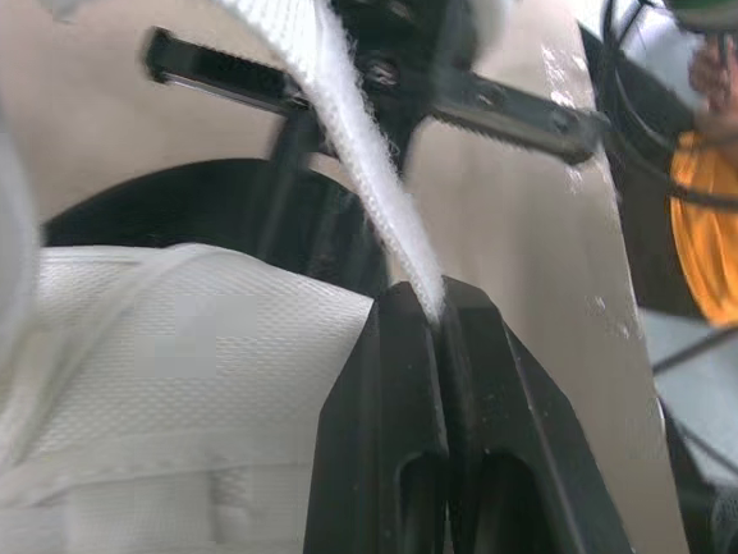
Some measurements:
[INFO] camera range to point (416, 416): 0.060 m
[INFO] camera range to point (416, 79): 0.121 m
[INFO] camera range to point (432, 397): 0.062 m
